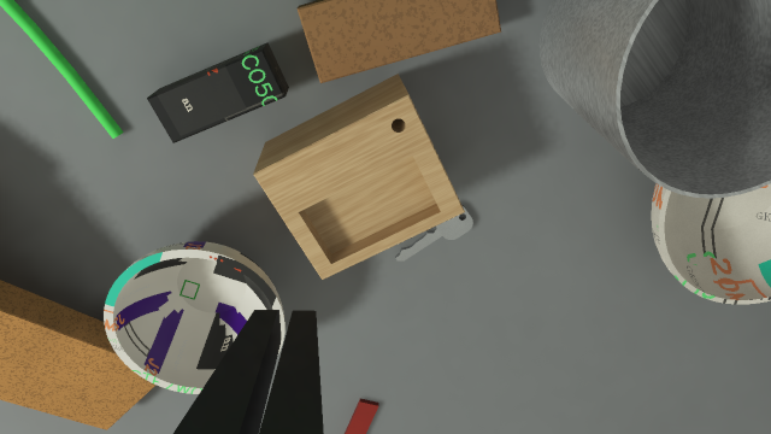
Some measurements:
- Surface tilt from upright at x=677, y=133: 4 deg
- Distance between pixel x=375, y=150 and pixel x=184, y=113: 87 millimeters
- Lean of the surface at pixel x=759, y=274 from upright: 30 deg
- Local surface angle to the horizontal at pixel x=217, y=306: 2 deg
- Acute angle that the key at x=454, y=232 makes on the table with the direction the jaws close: 36 deg
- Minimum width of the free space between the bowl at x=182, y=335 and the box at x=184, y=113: 47 millimeters
